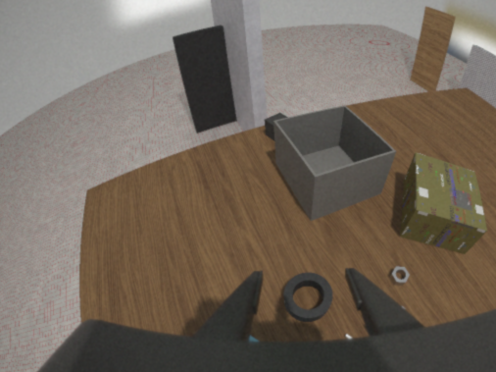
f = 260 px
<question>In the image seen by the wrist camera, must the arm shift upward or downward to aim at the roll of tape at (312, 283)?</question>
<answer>down</answer>
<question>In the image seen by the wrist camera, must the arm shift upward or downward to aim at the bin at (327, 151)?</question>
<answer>up</answer>
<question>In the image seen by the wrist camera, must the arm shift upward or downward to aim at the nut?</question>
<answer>down</answer>
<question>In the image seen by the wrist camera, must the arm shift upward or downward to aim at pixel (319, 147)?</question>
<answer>up</answer>
